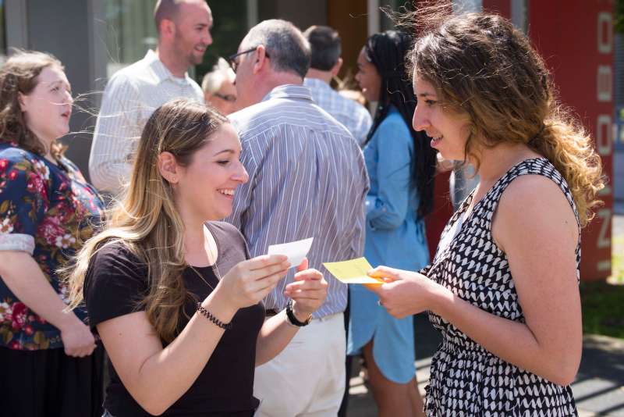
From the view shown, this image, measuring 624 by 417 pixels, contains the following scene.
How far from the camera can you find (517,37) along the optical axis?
211 centimetres

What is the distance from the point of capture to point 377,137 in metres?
4.12

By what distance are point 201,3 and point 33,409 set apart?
8.19 feet

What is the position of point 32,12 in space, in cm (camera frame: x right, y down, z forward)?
(-206, -144, 557)

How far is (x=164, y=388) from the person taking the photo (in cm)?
192

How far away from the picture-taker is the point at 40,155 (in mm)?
3287

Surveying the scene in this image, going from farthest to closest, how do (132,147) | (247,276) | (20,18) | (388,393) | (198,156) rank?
(20,18) > (388,393) > (132,147) > (198,156) > (247,276)

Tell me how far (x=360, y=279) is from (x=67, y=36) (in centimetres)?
438

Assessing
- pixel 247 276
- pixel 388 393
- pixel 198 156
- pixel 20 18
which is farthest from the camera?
pixel 20 18

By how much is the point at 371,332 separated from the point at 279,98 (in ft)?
5.20

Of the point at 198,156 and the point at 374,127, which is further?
the point at 374,127

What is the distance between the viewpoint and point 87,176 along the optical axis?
586 cm

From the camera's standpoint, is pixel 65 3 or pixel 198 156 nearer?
pixel 198 156

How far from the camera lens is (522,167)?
2.00m

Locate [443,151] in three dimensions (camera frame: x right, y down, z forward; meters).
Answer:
(0.38, -0.16, 2.18)

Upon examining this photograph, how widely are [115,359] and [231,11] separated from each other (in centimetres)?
565

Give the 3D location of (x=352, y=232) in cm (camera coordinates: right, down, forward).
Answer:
(18, 11, 339)

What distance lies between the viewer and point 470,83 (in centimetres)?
202

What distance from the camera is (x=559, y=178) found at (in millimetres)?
1979

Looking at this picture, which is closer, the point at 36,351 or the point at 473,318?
the point at 473,318

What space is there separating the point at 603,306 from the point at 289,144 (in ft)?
19.9

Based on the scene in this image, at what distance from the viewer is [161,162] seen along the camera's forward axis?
2201 mm

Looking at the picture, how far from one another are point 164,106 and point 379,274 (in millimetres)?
815
